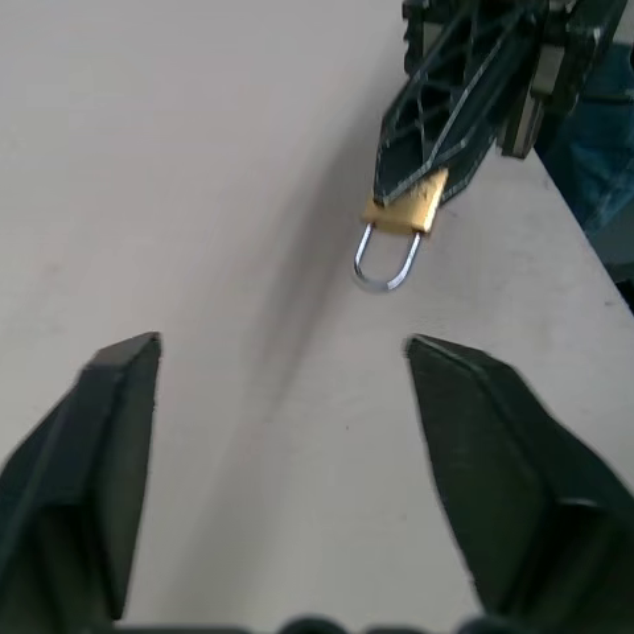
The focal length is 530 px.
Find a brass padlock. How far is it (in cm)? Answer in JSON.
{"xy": [412, 211], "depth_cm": 13.7}
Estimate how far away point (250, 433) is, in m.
0.218
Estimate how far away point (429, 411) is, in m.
0.094
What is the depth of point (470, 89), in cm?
13.7
